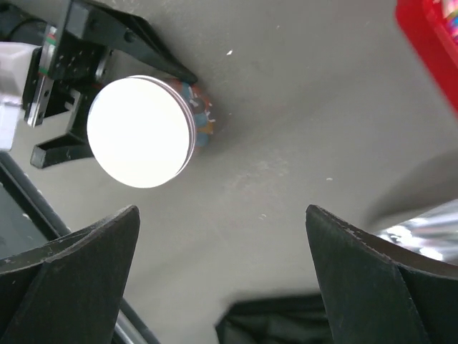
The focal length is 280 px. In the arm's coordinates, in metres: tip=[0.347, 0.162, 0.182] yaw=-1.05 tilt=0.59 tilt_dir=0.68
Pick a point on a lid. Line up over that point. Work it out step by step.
Lid: at (140, 135)
Going straight down, the gripper lands at: (240, 149)
Error right in the picture ≈ -0.071 m
Error up in the picture ≈ 0.028 m
Picture right, in the arm's axes = (cos(yaw), sin(yaw)) = (cos(-1.05), sin(-1.05)) = (0.498, -0.867)
Picture up, in the arm's axes = (-sin(yaw), cos(yaw)) = (0.867, 0.498)
Move = error right × picture right + error up × picture up = -0.071 × (0.498, -0.867) + 0.028 × (0.867, 0.498) = (-0.011, 0.076) m
New position = tip + move = (0.347, 0.162) + (-0.011, 0.076) = (0.336, 0.238) m
Distance to move = √((-0.011)² + 0.076²) = 0.077 m
Lined up before moving (within 0.02 m)? 0.077 ≥ 0.02, so no
